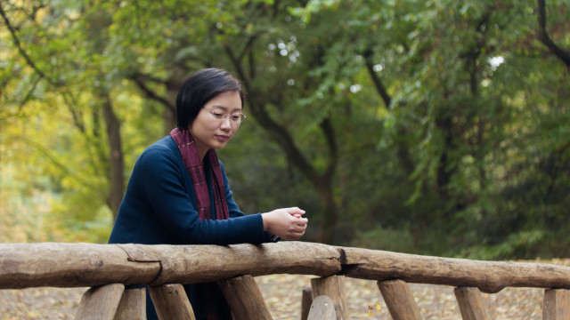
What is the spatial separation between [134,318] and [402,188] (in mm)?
12131

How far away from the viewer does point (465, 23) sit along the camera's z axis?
8.73 metres

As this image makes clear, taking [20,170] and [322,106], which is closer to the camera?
[322,106]

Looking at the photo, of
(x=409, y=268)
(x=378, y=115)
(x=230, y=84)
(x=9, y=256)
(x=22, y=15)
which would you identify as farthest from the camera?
(x=378, y=115)

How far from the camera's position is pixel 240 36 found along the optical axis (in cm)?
1254

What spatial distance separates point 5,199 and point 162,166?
56.0 feet

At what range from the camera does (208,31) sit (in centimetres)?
1212

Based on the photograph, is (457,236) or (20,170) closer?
(457,236)

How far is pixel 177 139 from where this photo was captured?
2.48m

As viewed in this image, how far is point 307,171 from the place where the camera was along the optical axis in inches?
532

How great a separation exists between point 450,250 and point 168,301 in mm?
10036

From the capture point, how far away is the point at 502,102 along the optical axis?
35.7 feet

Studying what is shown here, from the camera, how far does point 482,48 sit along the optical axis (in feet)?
30.6

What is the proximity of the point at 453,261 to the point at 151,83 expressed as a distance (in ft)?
40.7

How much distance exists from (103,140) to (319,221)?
7353 mm

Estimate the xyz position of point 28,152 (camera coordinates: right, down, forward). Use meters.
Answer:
(-7.23, -0.21, 17.02)

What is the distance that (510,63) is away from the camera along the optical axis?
958 centimetres

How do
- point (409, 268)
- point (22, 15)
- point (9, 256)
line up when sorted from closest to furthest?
point (9, 256) < point (409, 268) < point (22, 15)

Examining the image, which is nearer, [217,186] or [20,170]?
[217,186]

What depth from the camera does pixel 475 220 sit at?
38.6 feet

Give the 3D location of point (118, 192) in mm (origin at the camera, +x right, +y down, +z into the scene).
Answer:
(-3895, 758, 14055)

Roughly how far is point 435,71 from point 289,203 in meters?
6.67

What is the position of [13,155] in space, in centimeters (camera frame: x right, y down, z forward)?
(-738, -13, 1641)
